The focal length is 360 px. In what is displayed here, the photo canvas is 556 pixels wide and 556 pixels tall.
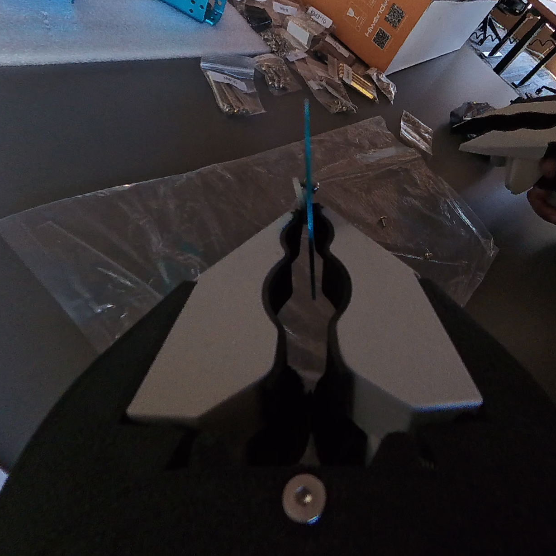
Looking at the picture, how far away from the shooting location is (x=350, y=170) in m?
0.278

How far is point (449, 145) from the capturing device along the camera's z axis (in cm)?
37.1

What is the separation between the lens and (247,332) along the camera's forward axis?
0.271ft

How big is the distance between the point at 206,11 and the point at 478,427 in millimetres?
358

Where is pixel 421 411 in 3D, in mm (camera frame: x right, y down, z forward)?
(26, 23, 65)

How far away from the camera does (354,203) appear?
0.856 ft

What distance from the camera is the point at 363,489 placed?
53 millimetres

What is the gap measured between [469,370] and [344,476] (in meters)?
0.034

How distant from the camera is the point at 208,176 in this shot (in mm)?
220

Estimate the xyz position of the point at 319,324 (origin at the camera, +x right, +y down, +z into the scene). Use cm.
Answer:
(2.4, 2.4, 20.2)

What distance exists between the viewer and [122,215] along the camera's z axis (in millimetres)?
184

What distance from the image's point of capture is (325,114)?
11.98 inches

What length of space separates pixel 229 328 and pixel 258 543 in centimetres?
4.2
